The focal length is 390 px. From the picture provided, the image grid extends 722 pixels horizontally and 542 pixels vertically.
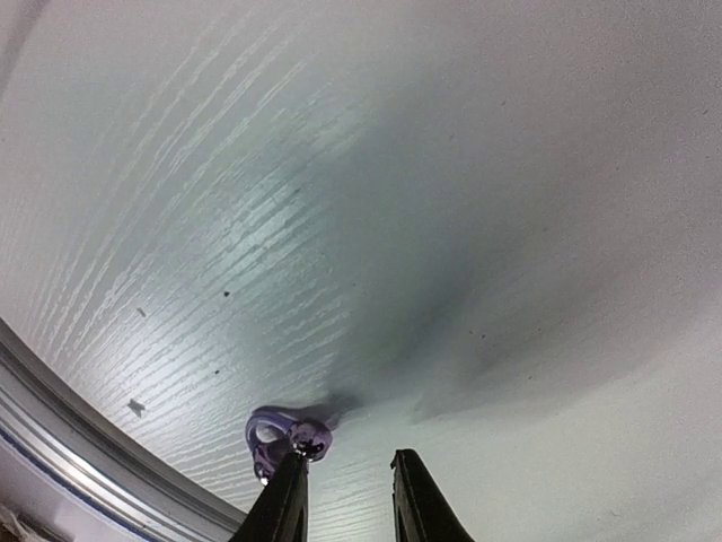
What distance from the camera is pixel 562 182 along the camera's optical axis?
0.221 feet

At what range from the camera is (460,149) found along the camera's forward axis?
6.7cm

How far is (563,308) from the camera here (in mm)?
82

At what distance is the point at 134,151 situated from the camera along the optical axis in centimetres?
7.3

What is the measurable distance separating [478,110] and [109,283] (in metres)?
0.100

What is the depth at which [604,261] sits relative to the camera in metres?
0.075

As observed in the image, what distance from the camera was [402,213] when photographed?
0.075m

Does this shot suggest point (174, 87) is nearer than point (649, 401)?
Yes

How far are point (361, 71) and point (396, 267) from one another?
4.0 centimetres

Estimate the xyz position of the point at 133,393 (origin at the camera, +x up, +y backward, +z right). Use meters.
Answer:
(-0.043, -0.117, -0.077)

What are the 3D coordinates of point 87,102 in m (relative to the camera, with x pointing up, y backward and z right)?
(0.038, -0.067, -0.059)

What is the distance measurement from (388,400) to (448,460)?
0.038 meters

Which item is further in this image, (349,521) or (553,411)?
(349,521)

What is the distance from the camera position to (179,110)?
6.7 cm

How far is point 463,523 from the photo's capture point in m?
0.144

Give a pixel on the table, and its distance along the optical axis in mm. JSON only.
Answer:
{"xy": [474, 169], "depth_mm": 69}

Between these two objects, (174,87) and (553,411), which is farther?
(553,411)

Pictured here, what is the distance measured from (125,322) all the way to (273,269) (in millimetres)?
53
